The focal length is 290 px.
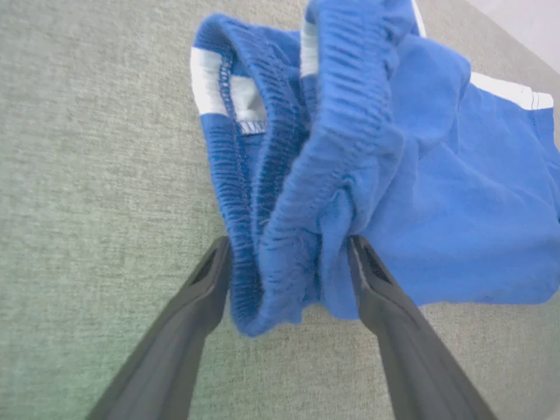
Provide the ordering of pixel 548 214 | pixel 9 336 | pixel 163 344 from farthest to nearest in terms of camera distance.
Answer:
pixel 548 214, pixel 9 336, pixel 163 344

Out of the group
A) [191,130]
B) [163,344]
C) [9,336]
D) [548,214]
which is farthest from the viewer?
[548,214]

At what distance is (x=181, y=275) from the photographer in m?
0.108

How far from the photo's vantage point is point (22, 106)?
0.322 ft

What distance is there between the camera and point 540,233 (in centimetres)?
18.0

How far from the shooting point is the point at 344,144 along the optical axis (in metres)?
0.068

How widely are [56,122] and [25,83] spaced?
0.017 m

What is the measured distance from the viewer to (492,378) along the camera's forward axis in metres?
0.169

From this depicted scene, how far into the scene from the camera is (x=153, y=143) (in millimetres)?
111

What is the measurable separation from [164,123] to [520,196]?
222mm

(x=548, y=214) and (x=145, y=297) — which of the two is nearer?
(x=145, y=297)

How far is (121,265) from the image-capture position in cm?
10.1

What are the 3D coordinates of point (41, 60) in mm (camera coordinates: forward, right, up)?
(103, -84, 53)

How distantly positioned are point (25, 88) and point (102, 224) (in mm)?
53

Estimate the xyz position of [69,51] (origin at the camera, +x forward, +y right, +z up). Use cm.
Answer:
(10.7, -7.7, 5.8)

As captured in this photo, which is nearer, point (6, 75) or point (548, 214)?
point (6, 75)

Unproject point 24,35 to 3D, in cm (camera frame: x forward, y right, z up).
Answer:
(10.3, -9.1, 6.2)

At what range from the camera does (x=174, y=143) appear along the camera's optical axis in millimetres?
113

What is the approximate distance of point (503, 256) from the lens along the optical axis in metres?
0.164

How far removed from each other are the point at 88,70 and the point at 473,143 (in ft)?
0.705

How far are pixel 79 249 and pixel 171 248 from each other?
0.092 ft

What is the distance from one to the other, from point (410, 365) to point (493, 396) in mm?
172
